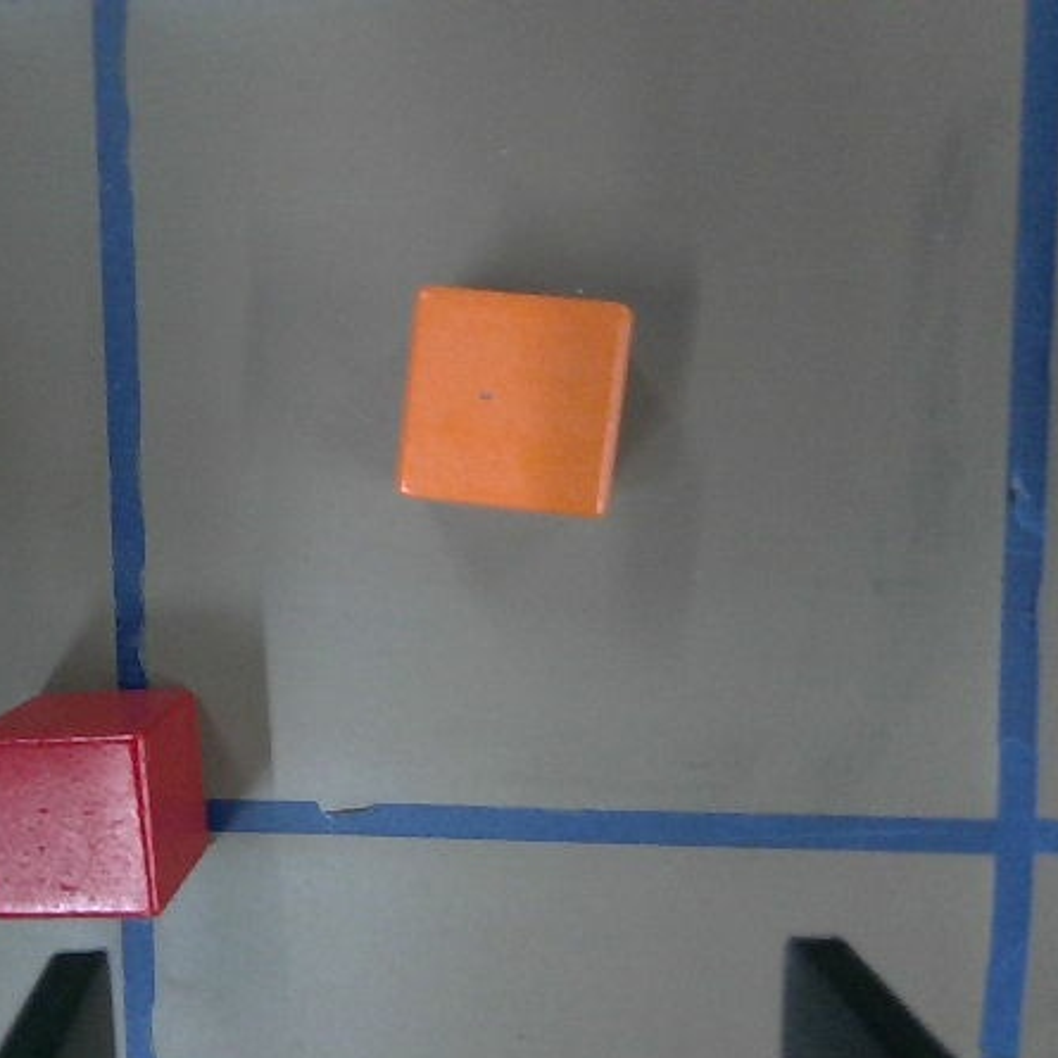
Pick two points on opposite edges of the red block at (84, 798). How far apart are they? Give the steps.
Real span ≈ 6.2 cm
Opposite edges: (76, 695), (95, 915)
Apparent span = √((95 - 76)² + (915 - 695)²) = 221 px
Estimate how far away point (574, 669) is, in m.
0.306
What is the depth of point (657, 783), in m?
0.307
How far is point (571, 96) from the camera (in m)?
0.289
